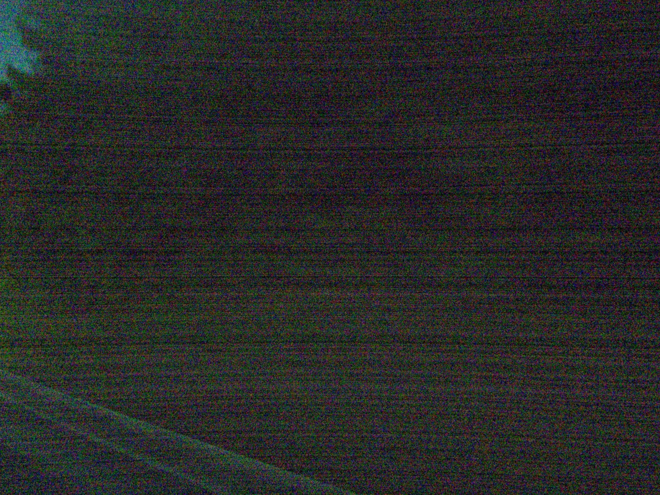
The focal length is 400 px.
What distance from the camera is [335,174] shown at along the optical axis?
26.8ft

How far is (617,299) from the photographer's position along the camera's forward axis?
18.6ft

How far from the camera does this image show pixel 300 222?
845 centimetres

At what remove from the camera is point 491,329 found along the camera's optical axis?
579 centimetres

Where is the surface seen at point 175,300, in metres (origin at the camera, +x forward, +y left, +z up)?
(10.45, 4.07, -1.34)

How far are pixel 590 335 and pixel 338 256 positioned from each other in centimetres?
442

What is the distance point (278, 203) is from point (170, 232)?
3931 millimetres

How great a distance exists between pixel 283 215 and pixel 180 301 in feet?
11.7

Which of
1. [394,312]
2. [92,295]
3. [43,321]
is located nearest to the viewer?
[394,312]

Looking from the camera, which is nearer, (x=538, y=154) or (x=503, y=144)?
(x=503, y=144)

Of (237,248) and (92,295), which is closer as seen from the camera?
(237,248)

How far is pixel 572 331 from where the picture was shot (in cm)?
538

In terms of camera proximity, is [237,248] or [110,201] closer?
[237,248]

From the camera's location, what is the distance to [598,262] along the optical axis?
5849 mm

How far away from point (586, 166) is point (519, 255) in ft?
5.56

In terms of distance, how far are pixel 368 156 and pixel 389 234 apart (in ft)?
4.59

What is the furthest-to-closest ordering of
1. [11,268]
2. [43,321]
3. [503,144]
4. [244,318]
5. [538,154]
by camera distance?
[11,268] > [43,321] > [244,318] > [538,154] > [503,144]

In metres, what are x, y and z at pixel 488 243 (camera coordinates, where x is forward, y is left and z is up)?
(6.88, -2.63, 0.05)

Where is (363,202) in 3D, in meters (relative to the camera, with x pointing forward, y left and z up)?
(9.18, -0.75, 0.97)

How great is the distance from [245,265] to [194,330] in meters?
1.77

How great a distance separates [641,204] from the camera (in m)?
6.27

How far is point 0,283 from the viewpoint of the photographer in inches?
960

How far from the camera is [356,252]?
800 cm
